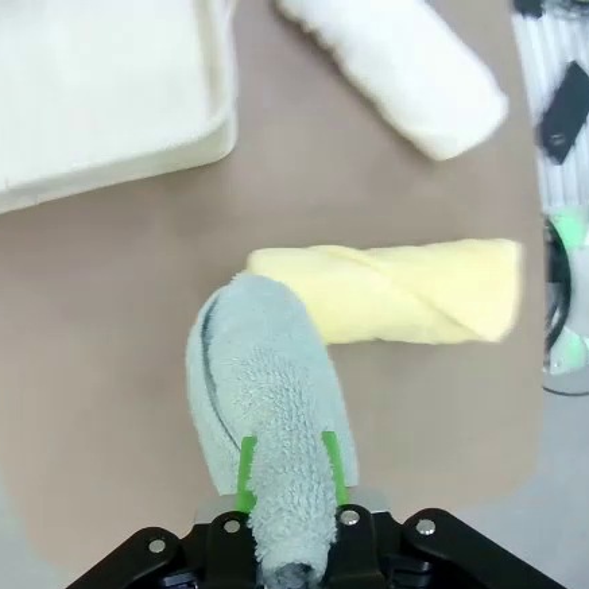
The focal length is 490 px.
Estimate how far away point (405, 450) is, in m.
0.475
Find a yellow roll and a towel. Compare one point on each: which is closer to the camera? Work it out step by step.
Yellow roll: at (446, 293), depth: about 35.2 cm
Towel: at (263, 383), depth: about 15.6 cm
Compare the depths: 15.6 < 35.2
Closer: towel
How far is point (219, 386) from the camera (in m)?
0.167
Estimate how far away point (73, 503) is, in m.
0.481
